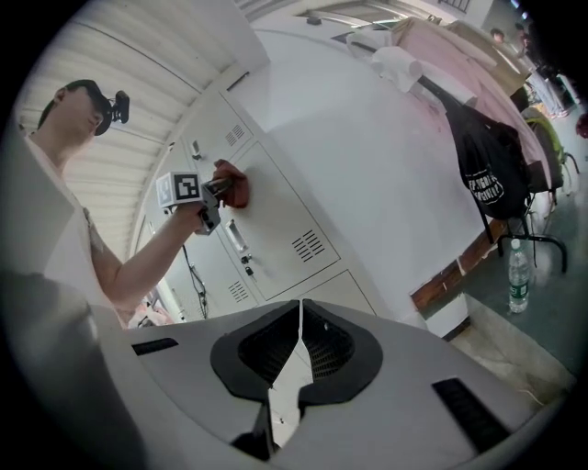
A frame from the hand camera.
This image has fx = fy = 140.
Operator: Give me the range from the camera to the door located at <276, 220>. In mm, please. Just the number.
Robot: 368
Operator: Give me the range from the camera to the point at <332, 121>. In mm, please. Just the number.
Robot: 725
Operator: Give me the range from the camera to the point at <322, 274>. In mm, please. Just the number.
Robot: 341
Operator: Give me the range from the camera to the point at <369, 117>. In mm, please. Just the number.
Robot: 655
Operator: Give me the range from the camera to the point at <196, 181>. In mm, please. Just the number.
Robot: 243
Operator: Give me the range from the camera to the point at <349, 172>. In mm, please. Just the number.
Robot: 720
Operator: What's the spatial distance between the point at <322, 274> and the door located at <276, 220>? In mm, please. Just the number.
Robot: 184
